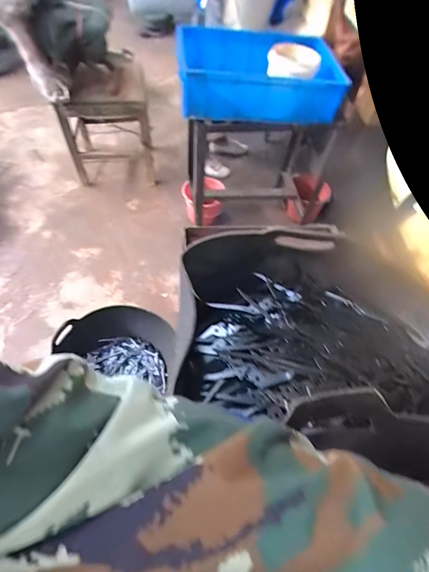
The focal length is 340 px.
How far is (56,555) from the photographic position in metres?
0.137

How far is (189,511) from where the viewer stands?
6.05 inches

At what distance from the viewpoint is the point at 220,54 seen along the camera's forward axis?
1107mm

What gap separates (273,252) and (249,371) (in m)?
0.211

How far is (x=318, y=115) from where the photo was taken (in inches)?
42.82

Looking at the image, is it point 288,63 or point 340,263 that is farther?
point 288,63

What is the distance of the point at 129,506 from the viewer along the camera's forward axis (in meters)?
0.150

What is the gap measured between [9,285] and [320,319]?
4.900 ft

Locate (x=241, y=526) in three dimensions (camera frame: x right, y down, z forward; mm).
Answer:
(13, 116, 162)

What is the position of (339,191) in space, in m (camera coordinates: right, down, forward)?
(0.630, -0.475, 1.691)

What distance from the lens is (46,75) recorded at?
140.0 centimetres

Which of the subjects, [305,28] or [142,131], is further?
[142,131]

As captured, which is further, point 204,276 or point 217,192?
point 217,192

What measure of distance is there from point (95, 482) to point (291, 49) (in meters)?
1.262

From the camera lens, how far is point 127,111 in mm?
1722

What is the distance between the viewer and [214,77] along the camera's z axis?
96.2 centimetres

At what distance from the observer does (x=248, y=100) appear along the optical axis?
3.386 ft

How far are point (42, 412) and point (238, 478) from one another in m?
0.098

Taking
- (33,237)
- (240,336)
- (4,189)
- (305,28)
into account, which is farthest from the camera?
(4,189)

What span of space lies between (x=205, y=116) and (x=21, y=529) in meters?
1.120

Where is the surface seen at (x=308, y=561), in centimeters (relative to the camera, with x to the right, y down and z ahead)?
(4.8, 14.2, 17.3)

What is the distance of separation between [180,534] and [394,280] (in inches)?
21.11

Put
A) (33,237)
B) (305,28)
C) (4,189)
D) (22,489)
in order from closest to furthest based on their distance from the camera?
(22,489)
(305,28)
(33,237)
(4,189)
